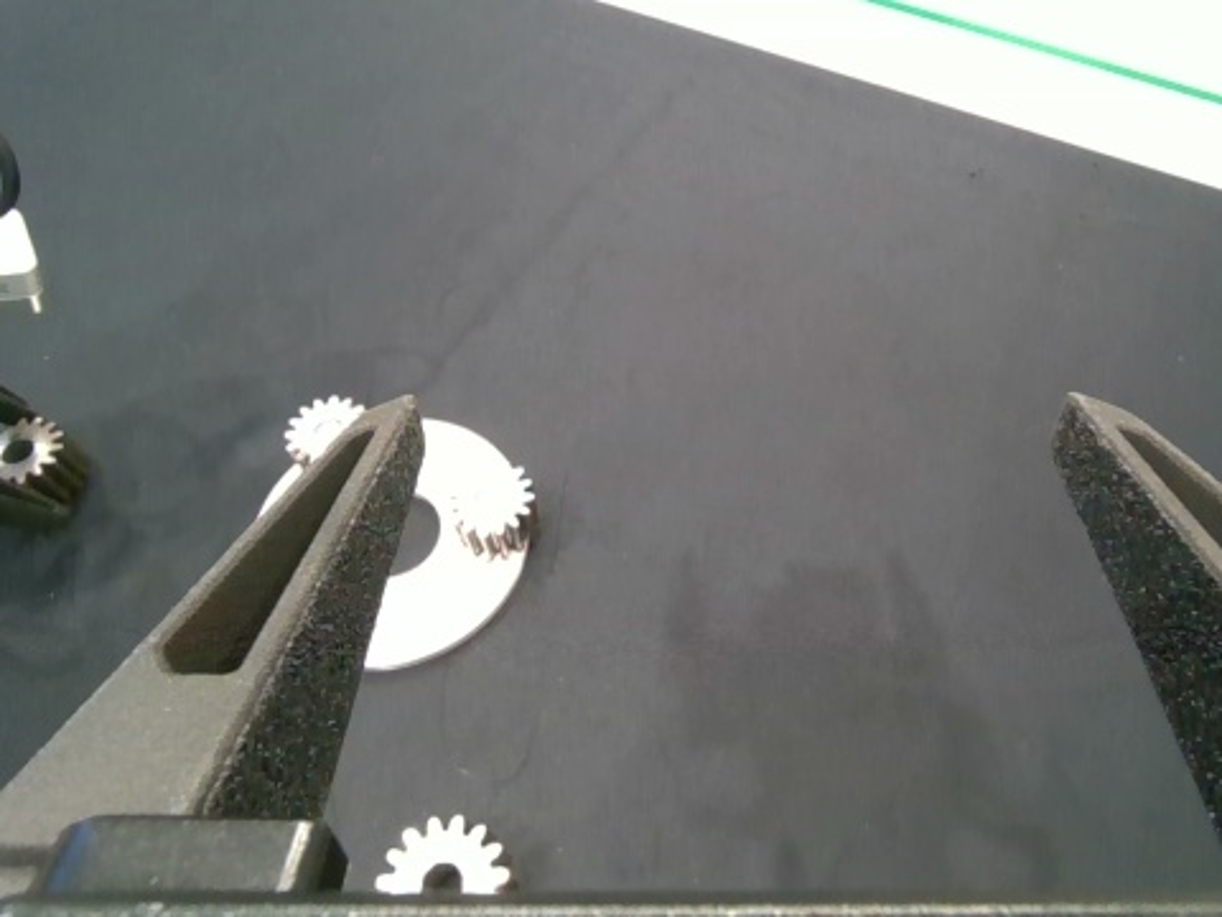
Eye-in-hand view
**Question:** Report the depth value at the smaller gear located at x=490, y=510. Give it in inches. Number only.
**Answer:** 15.9

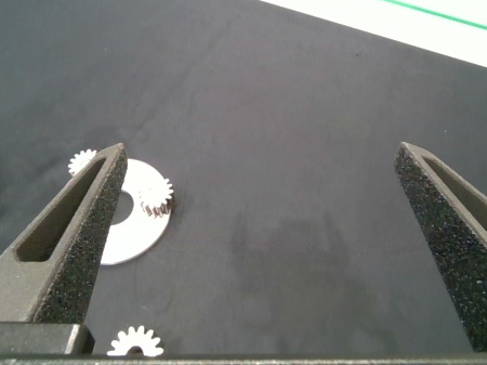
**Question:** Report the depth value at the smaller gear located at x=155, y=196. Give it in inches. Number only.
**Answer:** 16.1

